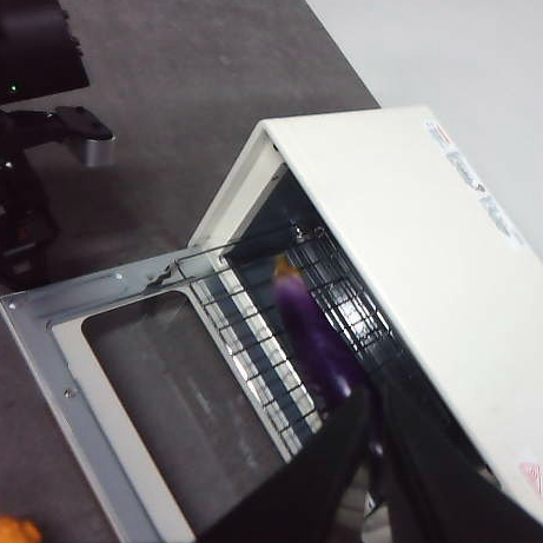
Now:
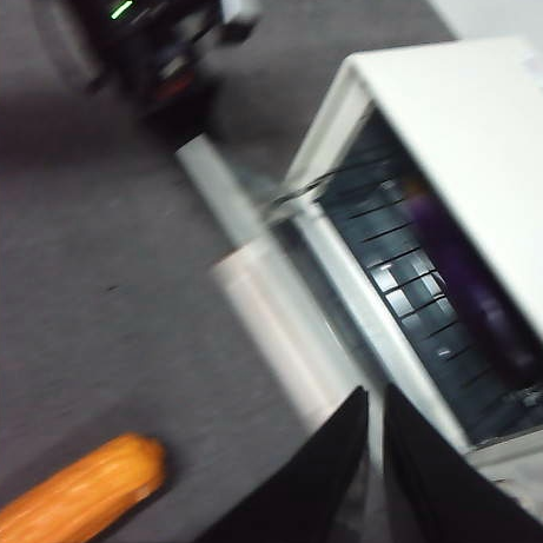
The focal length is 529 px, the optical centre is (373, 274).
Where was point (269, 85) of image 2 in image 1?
[182, 134]
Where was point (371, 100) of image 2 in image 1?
[284, 161]
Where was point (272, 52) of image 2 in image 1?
[187, 101]
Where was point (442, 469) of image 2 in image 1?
on the gripper
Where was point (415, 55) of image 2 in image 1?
[326, 122]
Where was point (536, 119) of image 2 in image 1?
[439, 185]
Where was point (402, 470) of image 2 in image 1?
on the gripper
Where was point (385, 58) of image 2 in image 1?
[297, 123]
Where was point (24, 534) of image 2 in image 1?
out of view
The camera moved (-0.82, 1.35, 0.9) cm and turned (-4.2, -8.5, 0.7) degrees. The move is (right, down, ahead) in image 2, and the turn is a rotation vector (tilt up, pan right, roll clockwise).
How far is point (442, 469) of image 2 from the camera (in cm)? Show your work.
In image 1: it moves with the camera, so can't triangulate
Depth ≈ 8.2 cm
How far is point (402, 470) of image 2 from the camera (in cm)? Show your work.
In image 1: it moves with the camera, so can't triangulate
Depth ≈ 8.6 cm
